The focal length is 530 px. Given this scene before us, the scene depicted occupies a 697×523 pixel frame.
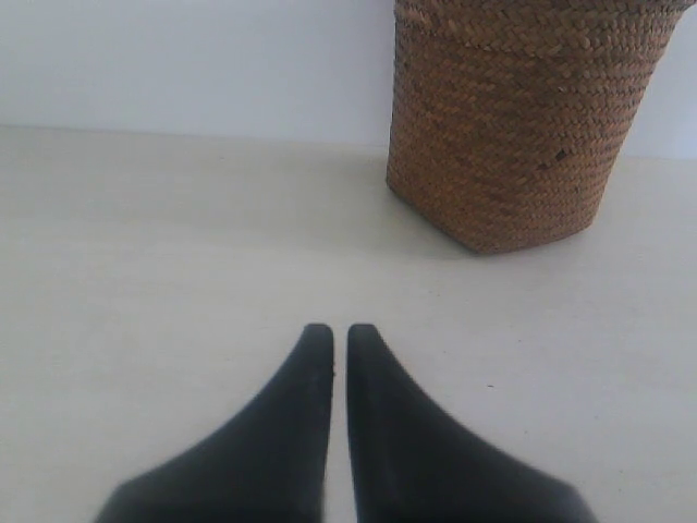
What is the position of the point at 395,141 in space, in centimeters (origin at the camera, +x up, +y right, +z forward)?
(9.5, 4.9, 52.9)

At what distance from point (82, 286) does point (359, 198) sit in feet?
0.896

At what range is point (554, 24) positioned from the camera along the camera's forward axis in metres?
0.376

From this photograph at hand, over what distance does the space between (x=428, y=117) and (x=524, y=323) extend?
0.189 meters

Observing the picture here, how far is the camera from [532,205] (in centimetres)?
45.8

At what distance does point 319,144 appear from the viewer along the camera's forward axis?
2.199ft

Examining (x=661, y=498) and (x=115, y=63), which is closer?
(x=661, y=498)

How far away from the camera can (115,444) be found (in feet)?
0.977

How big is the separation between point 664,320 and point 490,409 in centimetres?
19.0

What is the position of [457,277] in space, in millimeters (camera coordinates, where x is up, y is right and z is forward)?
(-34, 95, 455)

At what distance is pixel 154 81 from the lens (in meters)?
0.614

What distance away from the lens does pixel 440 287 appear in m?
0.441

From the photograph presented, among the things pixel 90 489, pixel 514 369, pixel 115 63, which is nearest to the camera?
pixel 90 489

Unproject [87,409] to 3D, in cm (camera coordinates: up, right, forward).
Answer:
(-10.0, -15.1, 31.5)

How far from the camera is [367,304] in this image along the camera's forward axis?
1.362ft

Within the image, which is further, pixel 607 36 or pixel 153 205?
pixel 153 205

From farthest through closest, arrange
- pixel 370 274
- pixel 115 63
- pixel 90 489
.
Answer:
pixel 115 63, pixel 370 274, pixel 90 489

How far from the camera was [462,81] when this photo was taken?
42.3cm

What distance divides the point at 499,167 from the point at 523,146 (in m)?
0.025

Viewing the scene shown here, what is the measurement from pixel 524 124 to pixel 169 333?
0.306m

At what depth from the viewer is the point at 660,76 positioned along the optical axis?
0.670 m

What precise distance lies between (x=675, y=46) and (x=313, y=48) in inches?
17.17

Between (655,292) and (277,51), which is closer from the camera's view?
(655,292)
